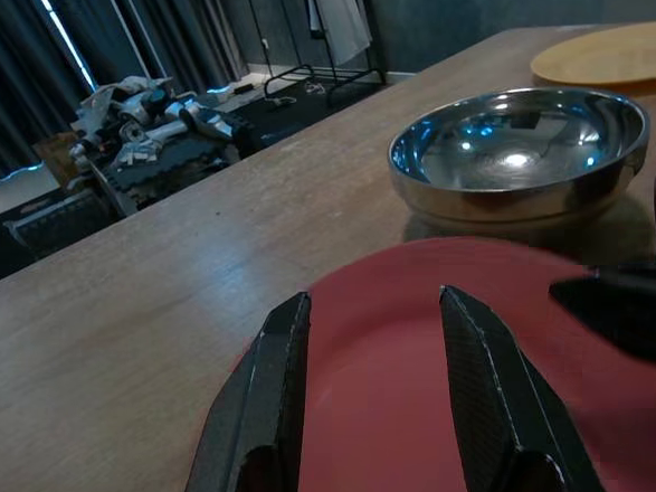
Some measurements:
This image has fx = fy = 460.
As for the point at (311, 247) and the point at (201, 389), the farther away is the point at (311, 247).
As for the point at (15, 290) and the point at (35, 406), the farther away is the point at (15, 290).
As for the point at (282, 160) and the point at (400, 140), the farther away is the point at (282, 160).
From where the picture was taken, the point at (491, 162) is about 14 in away.
